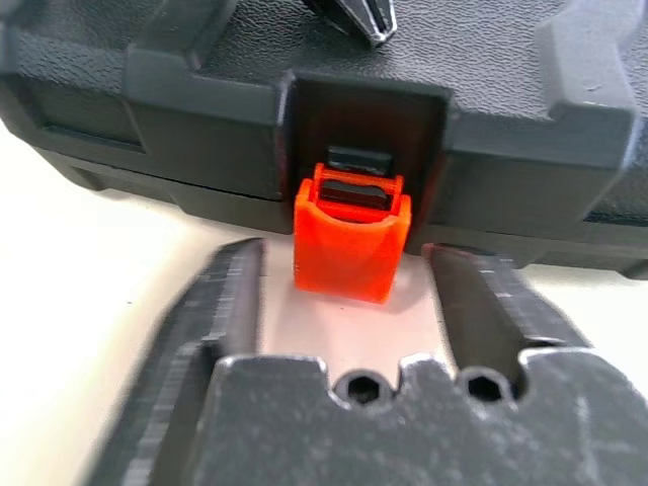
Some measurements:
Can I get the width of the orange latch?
I'd say 28 millimetres.
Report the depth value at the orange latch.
100 millimetres from the camera.
